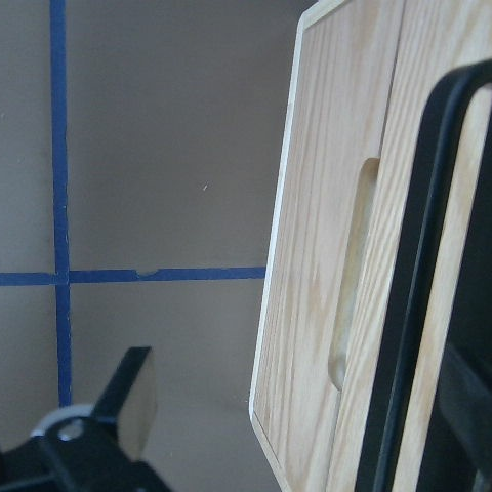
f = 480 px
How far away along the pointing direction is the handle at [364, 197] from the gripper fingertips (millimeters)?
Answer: 104 mm
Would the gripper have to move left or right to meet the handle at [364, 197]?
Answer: Right
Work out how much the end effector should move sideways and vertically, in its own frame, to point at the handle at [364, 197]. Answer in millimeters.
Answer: Right 39 mm, then up 43 mm
